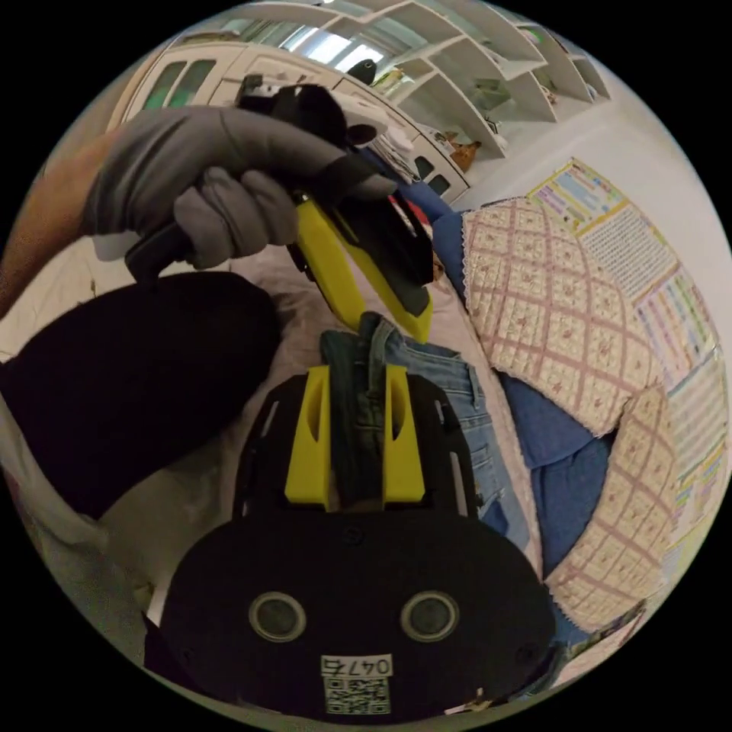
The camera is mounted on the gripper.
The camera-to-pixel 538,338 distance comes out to 508 millimeters.
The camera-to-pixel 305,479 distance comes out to 63 millimeters.
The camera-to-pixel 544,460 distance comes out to 493 millimeters.
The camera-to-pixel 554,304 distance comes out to 488 millimeters.
